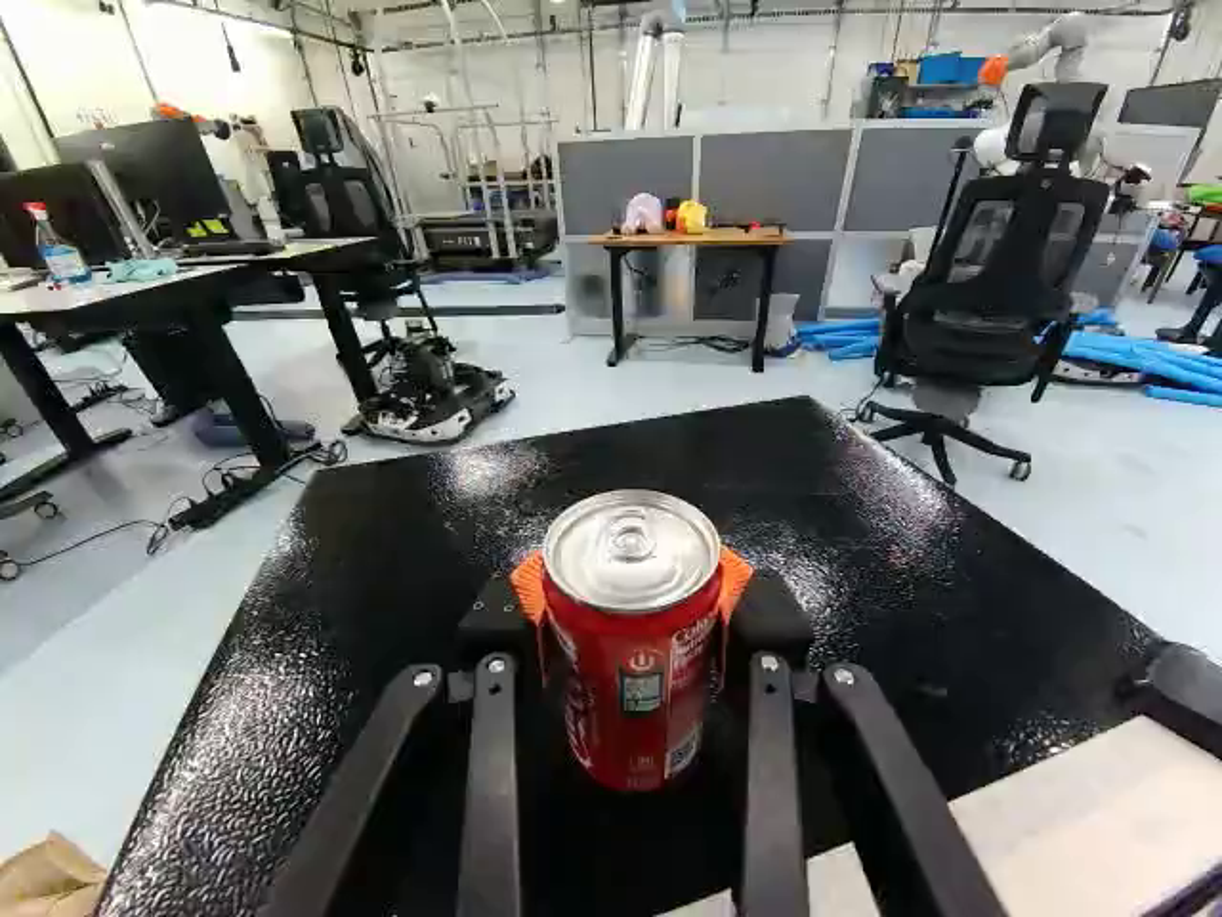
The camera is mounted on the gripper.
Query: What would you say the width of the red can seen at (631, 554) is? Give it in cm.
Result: ~4.6 cm
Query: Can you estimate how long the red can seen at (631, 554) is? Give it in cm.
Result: ~11.2 cm
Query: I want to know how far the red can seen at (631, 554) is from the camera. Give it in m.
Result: ~0.137 m
